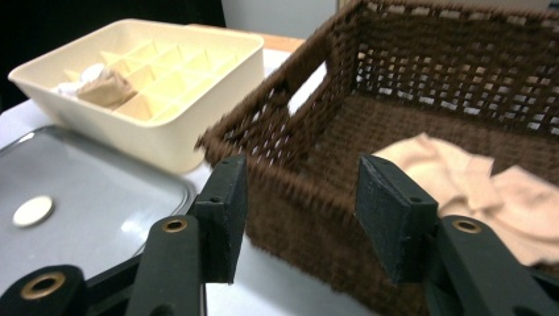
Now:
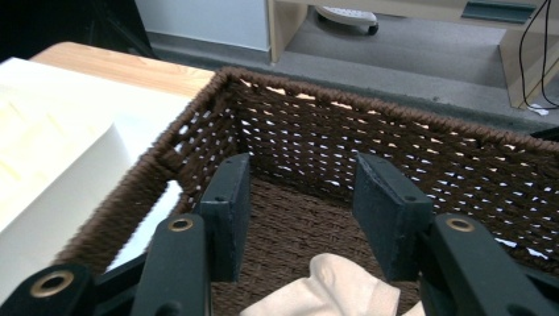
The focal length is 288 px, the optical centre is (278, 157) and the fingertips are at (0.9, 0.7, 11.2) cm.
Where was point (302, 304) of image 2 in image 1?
[413, 153]
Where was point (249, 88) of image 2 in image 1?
[375, 10]
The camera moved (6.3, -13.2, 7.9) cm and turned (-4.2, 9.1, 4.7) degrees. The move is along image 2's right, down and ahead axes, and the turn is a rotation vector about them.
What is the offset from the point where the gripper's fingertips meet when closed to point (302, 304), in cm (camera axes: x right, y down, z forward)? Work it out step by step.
Same point in image 1: (413, 153)
Lens distortion: small
Without the rotation = (413, 153) rotated by (4.2, -9.1, -4.7) degrees = (360, 124)
Parallax in y = 124 - 304 = -180 px
Pixels from centre = 124 - 157 = -33 px
Depth = (focal length × move down - pixels from centre × move ahead) / parallax = (288 × (-13.2) - (-33) × 7.9) / (-180) = (-3801.6 - (-260.7)) / (-180) = -3540.9 / (-180) = 19.7 cm
Right of the camera ≈ 1.6 cm
Down from the camera ≈ 10.2 cm
Offset = (right, down, depth) - fingertips = (1.6, 10.2, 19.7) - (0.9, 0.7, 11.2) = (0.7, 9.5, 8.5) cm
Would the fingertips close on that exact spot? no
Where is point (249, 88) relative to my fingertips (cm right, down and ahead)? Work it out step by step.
Same point in image 1: (375, 10)
Lens distortion: small
Without the rotation = (375, 10) rotated by (4.2, -9.1, -4.7) degrees = (316, -17)
Parallax in y = -17 - 88 = -105 px
Pixels from centre = -17 - 157 = -174 px
Depth = (focal length × move down - pixels from centre × move ahead) / parallax = (288 × (-13.2) - (-174) × 7.9) / (-105) = (-3801.6 - (-1374.6)) / (-105) = -2427 / (-105) = 23.1 cm
Right of the camera = (x - centre x) × depth / focal length = (249 - 278) × 23.1 / 288 = -2.3 cm
Down from the camera = (y - centre y) × depth / focal length = (88 - 157) × 23.1 / 288 = -5.5 cm
Offset = (right, down, depth) - fingertips = (-2.3, -5.5, 23.1) - (0.9, 0.7, 11.2) = (-3.2, -6.2, 11.9) cm
Would the fingertips close on that exact spot? no
